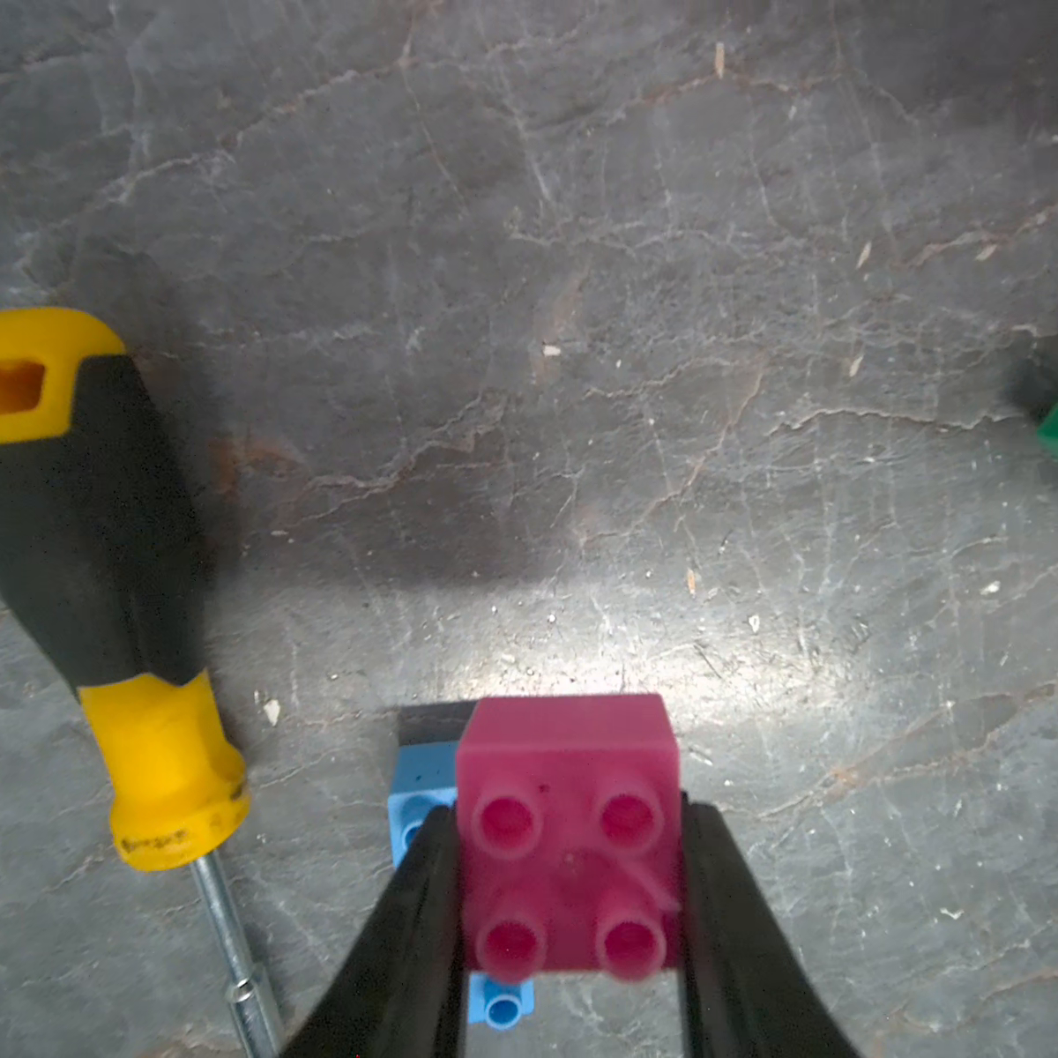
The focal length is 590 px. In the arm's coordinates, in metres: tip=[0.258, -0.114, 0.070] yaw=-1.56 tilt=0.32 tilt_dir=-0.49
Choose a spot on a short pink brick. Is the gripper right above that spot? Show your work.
Short pink brick: pixel (568, 826)
Going straight down, the gripper lands at: (565, 849)
Offset right in the picture ≈ -0.001 m
Offset up in the picture ≈ 0.012 m
Picture right, in the arm's axes = (cos(yaw), sin(yaw)) = (cos(-1.56), sin(-1.56)) = (0.011, -1.000)
Picture up, in the arm's axes = (-sin(yaw), cos(yaw)) = (1.000, 0.011)
Move = offset right × picture right + offset up × picture up = -0.001 × (0.011, -1.000) + 0.012 × (1.000, 0.011) = (0.012, 0.001) m
New position = tip + move = (0.258, -0.114) + (0.012, 0.001) = (0.270, -0.113) m
Distance to move = √(0.012² + 0.001²) = 0.012 m
Lined up (within 0.02 m)? 0.012 < 0.02, so yes
